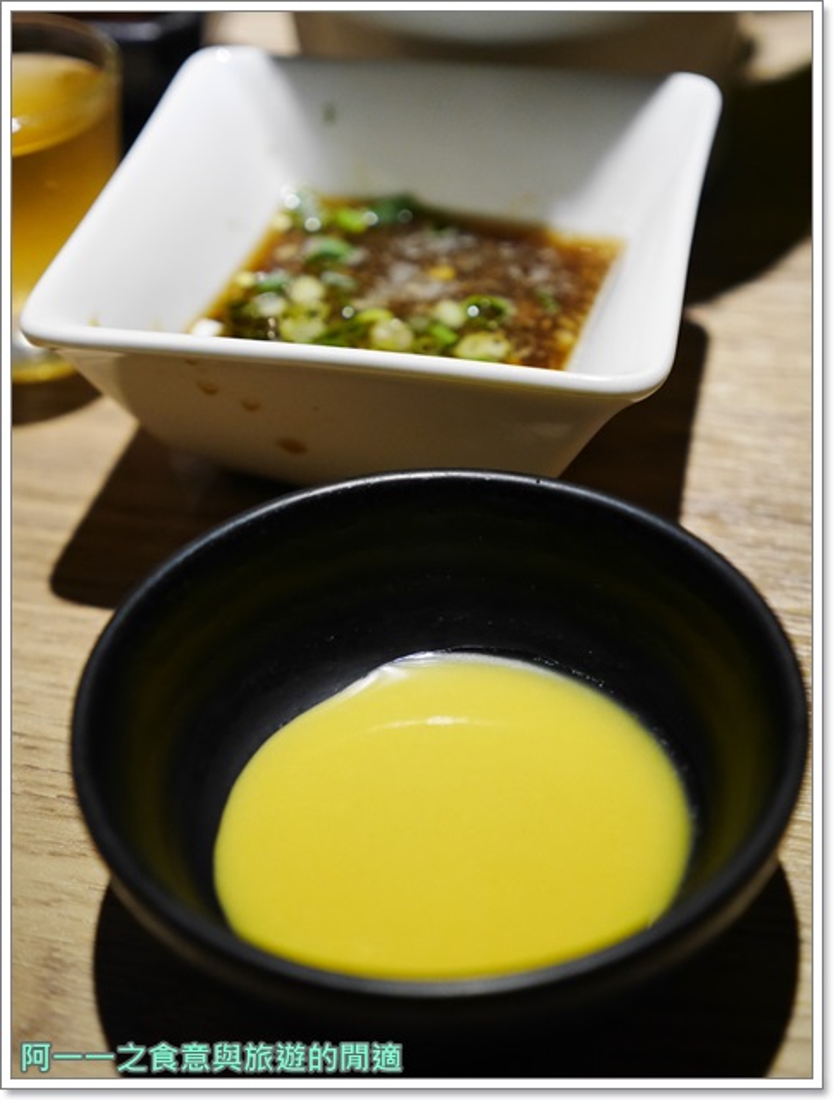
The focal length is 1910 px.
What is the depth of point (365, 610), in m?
0.316
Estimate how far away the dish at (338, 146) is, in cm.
44.3
